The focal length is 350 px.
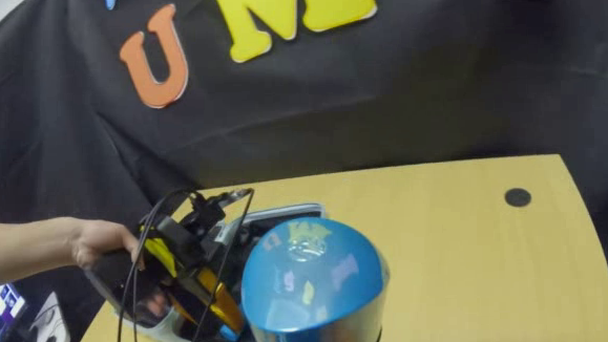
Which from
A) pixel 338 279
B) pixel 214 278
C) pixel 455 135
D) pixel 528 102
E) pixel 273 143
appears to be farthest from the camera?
pixel 273 143

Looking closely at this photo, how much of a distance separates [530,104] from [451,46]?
210mm

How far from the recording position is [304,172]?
892 mm

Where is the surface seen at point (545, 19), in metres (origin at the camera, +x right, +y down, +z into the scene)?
(0.428, -0.342, 0.428)

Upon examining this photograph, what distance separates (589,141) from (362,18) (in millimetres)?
566

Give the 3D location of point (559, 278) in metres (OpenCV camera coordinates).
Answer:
(0.361, 0.163, 0.342)

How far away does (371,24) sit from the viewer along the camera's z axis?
587mm

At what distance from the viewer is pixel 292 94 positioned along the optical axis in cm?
75.8

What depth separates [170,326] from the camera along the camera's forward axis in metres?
0.475

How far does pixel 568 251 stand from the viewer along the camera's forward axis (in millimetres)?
372

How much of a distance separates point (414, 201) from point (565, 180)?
1.062 feet

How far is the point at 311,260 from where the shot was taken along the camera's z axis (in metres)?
0.075

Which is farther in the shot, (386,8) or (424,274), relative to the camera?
(386,8)

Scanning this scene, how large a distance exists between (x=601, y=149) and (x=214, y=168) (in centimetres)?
107.3

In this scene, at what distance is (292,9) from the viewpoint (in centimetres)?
63.1

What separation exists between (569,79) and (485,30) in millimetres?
203

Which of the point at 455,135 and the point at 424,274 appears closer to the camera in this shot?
the point at 424,274

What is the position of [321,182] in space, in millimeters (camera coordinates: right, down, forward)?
(45, 31, 838)

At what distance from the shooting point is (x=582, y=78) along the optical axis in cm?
45.6

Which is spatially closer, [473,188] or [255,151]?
[473,188]

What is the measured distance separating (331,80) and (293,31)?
0.150m

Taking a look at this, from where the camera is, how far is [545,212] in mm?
461

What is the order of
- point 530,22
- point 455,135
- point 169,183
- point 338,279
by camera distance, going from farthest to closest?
point 169,183
point 455,135
point 530,22
point 338,279
